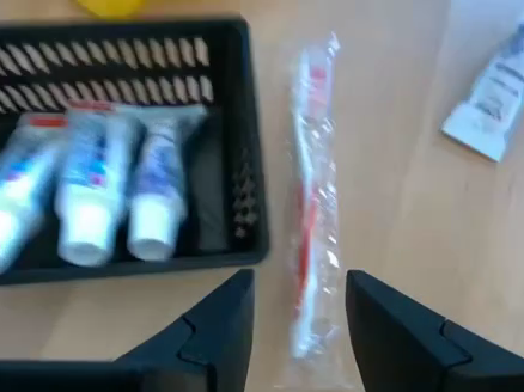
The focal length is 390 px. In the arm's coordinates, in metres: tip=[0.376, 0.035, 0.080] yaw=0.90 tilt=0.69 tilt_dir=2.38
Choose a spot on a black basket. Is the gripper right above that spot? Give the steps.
Black basket: at (248, 179)
Spot straight below the gripper: (271, 315)
Offset right in the image ~ -0.013 m
Offset up in the image ~ 0.051 m
Image right, in the arm's axes = (cos(yaw), sin(yaw)) = (cos(0.90), sin(0.90)) = (0.622, 0.783)
Image up, in the arm's axes = (-sin(yaw), cos(yaw)) = (-0.783, 0.622)
Move = offset right * image right + offset up * image up = -0.013 * (0.622, 0.783) + 0.051 * (-0.783, 0.622) = (-0.048, 0.022) m
Goal = tip + move = (0.376, 0.035) + (-0.048, 0.022) = (0.328, 0.057) m
Distance to move = sqrt((-0.048)**2 + 0.022**2) = 0.053 m
Lined up (within 0.02 m)? 0.053 >= 0.02, so no
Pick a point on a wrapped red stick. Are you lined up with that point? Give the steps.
Wrapped red stick: at (312, 203)
Spot straight below the gripper: (271, 315)
Offset right in the image ~ 0.021 m
Offset up in the image ~ 0.055 m
Image right, in the arm's axes = (cos(yaw), sin(yaw)) = (cos(0.90), sin(0.90)) = (0.622, 0.783)
Image up, in the arm's axes = (-sin(yaw), cos(yaw)) = (-0.783, 0.622)
Move = offset right * image right + offset up * image up = 0.021 * (0.622, 0.783) + 0.055 * (-0.783, 0.622) = (-0.030, 0.051) m
Goal = tip + move = (0.376, 0.035) + (-0.030, 0.051) = (0.346, 0.086) m
Distance to move = sqrt((-0.030)**2 + 0.051**2) = 0.059 m
Lined up (within 0.02 m)? 0.059 >= 0.02, so no
